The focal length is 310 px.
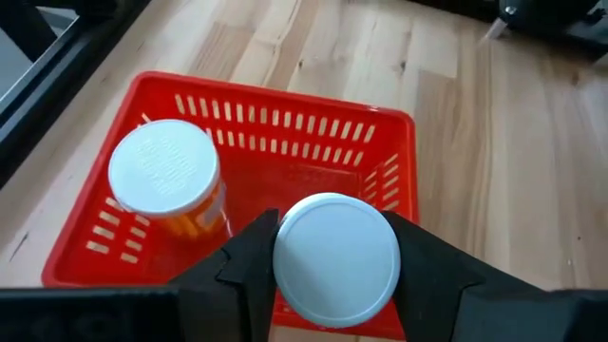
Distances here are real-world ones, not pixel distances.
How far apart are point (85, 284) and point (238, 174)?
10.1 cm

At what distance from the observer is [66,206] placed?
0.184 meters

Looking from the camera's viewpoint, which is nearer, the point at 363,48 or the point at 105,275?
the point at 105,275

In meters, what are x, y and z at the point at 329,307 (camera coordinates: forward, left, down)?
(0.082, -0.006, 0.036)

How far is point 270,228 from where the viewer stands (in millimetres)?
88

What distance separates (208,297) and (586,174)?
301mm

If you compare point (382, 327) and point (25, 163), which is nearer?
point (382, 327)

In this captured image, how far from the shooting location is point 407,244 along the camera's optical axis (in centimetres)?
8.3

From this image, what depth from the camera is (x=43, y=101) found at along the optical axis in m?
0.198

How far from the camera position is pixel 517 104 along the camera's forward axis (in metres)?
0.261

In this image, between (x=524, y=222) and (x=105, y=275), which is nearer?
(x=105, y=275)

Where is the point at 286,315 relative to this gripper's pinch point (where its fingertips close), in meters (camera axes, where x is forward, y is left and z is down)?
(0.007, 0.018, 0.035)

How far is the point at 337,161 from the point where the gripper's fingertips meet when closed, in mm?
98

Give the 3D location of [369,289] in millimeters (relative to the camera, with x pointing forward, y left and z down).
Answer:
(83, -17, 31)

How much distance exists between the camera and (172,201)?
123mm

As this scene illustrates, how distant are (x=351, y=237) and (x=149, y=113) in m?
0.140

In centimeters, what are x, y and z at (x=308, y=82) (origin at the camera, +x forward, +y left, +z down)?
(24.7, -0.2, -7.3)

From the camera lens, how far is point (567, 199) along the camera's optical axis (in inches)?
8.85

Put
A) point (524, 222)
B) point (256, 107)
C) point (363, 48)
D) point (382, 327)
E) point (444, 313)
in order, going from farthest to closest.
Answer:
point (363, 48) → point (524, 222) → point (256, 107) → point (382, 327) → point (444, 313)

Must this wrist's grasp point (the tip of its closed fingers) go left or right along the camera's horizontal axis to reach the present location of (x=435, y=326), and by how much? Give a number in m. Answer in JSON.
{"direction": "right", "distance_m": 0.020}

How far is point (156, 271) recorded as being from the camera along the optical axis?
17.0 cm

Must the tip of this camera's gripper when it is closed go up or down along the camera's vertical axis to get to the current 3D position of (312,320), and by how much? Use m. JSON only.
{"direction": "down", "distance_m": 0.021}

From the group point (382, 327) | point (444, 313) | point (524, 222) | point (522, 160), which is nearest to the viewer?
point (444, 313)

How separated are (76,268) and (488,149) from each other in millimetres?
268

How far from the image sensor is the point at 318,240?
0.084m

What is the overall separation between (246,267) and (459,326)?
0.045 m

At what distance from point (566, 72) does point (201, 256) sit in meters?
0.353
